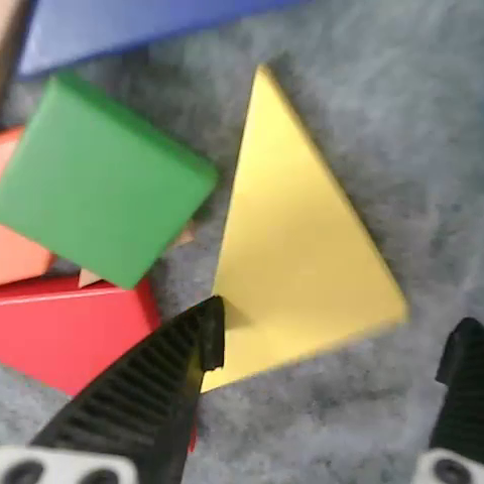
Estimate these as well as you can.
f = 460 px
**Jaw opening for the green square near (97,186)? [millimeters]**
38

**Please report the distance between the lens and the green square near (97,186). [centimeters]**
9.9

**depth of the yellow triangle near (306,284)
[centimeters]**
12.1

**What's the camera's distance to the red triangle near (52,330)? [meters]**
0.128

